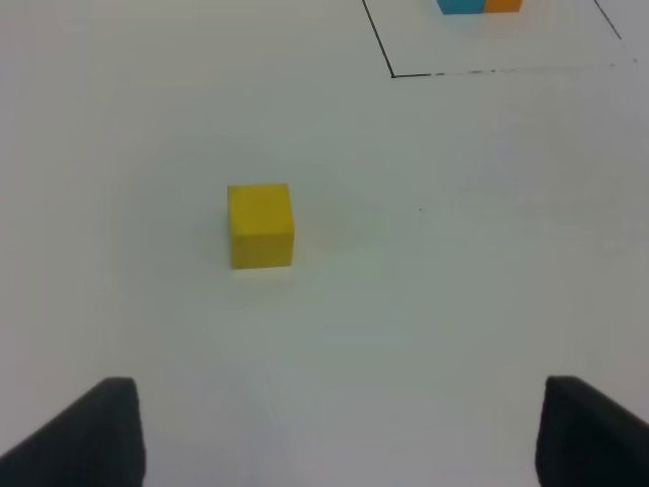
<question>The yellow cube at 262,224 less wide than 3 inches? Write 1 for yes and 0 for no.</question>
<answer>1</answer>
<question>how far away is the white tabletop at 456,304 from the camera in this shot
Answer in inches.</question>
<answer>15.6</answer>
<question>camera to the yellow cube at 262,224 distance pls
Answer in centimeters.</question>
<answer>37.7</answer>
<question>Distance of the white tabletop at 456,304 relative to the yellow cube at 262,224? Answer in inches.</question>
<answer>5.3</answer>
